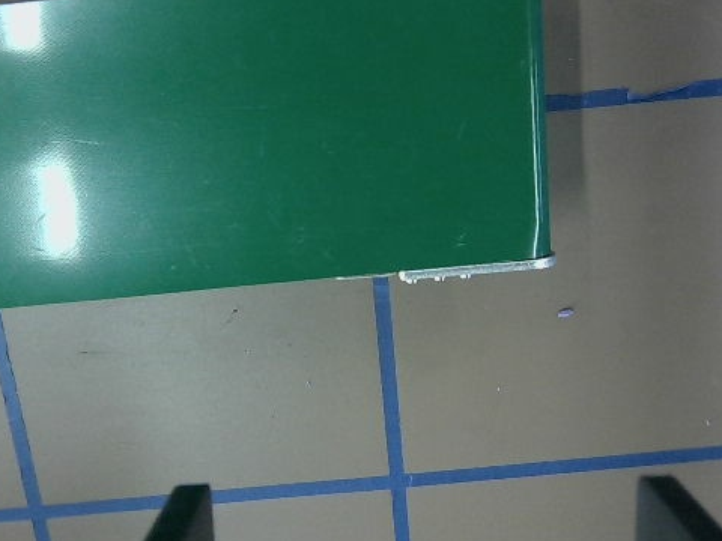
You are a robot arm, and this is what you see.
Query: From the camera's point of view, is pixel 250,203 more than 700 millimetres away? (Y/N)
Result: N.
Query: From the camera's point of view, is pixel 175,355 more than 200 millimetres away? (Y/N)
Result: Y.
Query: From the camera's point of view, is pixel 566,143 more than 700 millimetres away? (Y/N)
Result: N.
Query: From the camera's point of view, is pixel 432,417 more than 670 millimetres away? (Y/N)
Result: N.
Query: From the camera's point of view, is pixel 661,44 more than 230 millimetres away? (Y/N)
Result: Y.
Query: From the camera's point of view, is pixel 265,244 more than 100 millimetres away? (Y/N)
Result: Y.
